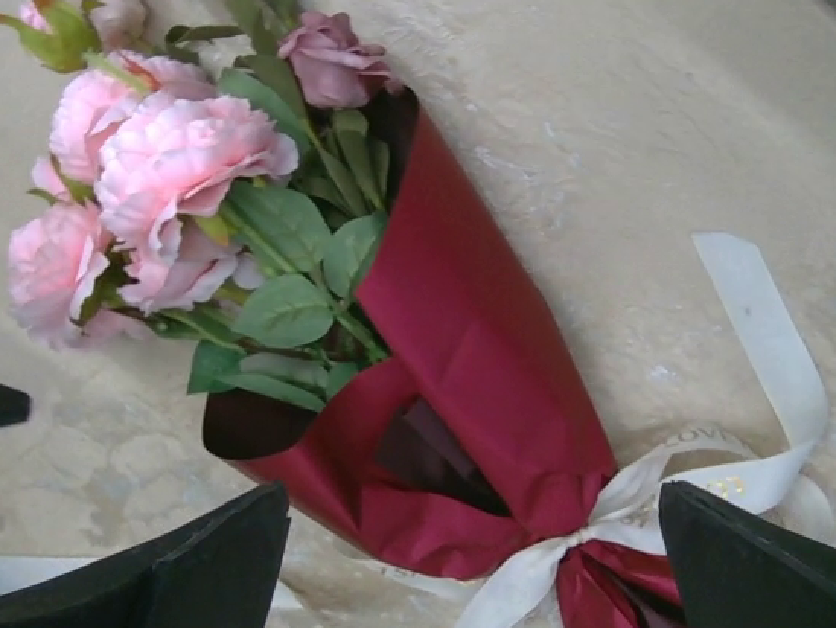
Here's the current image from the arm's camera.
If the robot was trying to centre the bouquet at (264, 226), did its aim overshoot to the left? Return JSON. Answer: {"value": "no"}
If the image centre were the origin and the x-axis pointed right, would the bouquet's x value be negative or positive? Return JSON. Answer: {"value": "negative"}
